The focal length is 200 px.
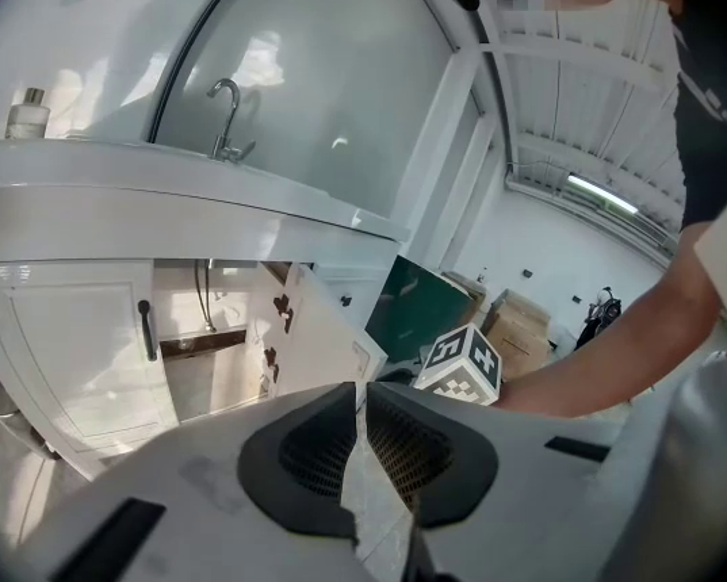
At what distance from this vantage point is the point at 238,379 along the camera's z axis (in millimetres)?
566

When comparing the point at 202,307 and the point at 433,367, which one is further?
the point at 202,307

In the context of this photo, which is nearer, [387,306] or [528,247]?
[387,306]

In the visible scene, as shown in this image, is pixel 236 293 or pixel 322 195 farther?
pixel 236 293

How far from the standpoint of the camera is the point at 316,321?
38.6 cm

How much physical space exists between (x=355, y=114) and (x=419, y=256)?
1.708 m

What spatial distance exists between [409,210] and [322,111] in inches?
37.71

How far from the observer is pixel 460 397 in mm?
189

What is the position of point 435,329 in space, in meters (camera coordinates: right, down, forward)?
(0.350, 0.189, 0.967)

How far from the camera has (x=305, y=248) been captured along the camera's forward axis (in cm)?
38.8

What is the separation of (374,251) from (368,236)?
6.1cm

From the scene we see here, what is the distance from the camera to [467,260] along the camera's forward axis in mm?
3518

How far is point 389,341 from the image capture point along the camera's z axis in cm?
117.1

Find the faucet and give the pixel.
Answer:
(228, 115)

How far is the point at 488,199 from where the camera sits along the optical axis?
286.8 cm

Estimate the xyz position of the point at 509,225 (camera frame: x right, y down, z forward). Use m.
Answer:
(2.923, -1.285, 3.494)

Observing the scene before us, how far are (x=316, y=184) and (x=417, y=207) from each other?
89.6 centimetres

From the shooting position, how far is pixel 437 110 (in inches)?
49.64
